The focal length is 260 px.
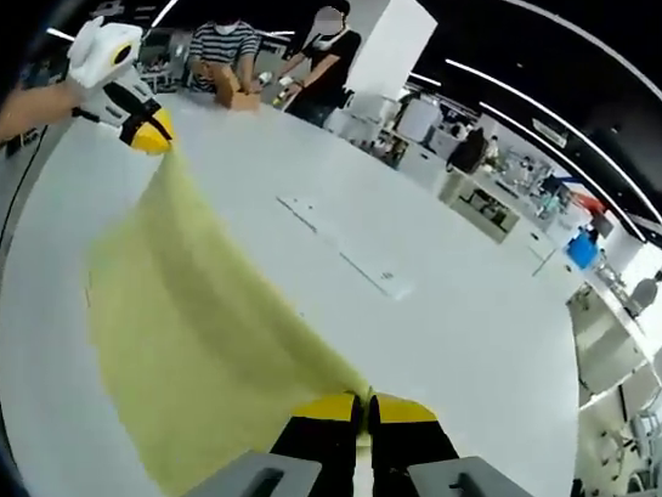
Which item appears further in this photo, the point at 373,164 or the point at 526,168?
the point at 526,168

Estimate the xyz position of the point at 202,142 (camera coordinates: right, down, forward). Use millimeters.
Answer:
(-368, -302, 618)

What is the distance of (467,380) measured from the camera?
0.882 ft

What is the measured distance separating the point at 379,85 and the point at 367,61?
0.396m

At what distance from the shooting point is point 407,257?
0.463 m

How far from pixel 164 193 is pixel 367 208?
1.428 feet

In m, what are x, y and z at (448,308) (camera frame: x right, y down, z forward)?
(0.191, 0.096, 0.379)

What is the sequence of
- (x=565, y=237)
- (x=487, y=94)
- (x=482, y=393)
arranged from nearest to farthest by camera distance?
1. (x=482, y=393)
2. (x=565, y=237)
3. (x=487, y=94)

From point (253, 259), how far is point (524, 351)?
48.6 centimetres

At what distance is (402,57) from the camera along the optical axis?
2.432m

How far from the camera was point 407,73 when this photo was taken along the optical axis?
8.698 ft

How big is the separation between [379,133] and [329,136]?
1.965 m

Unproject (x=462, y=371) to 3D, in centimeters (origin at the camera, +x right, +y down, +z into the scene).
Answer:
(17.2, 16.2, 28.1)

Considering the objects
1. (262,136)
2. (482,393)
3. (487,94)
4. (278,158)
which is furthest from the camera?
(487,94)

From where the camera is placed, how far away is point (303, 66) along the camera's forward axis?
146.0 centimetres

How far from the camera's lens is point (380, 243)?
468mm

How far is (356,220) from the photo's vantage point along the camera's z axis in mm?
510

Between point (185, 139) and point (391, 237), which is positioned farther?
point (185, 139)

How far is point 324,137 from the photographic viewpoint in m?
0.995

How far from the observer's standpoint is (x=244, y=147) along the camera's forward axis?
66.0 cm

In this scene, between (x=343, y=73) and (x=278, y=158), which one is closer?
(x=278, y=158)

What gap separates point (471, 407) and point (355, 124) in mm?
2953

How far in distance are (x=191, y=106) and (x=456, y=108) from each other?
573.3cm
